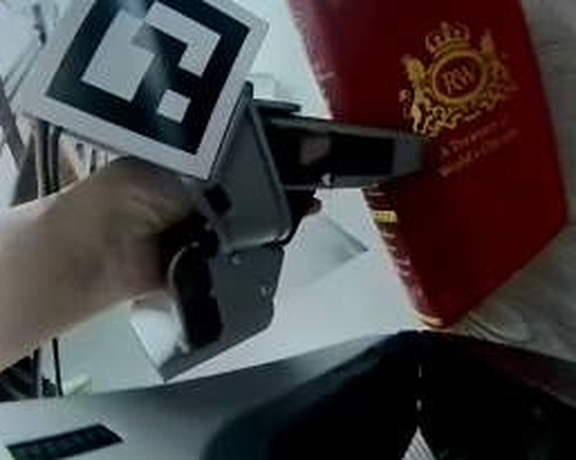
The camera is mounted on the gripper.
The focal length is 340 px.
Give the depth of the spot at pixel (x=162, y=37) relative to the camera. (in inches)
4.2in
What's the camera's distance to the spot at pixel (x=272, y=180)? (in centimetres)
13.3cm
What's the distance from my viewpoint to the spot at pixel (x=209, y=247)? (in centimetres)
15.6cm
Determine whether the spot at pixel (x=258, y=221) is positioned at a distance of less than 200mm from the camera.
yes
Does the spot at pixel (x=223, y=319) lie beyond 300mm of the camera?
no
